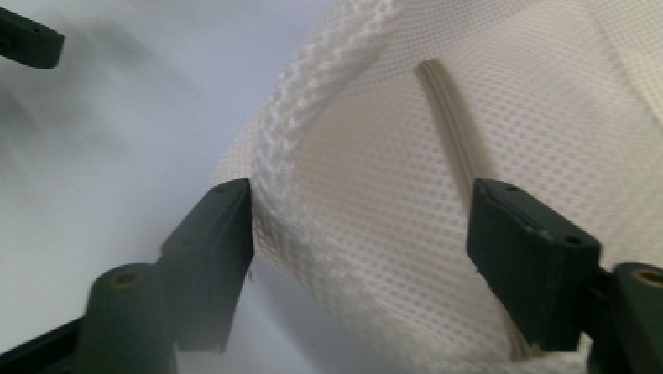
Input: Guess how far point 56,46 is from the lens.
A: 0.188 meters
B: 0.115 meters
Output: A
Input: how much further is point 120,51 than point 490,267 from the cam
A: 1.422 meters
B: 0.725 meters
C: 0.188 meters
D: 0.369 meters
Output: C
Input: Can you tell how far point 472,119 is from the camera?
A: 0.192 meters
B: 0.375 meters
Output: A
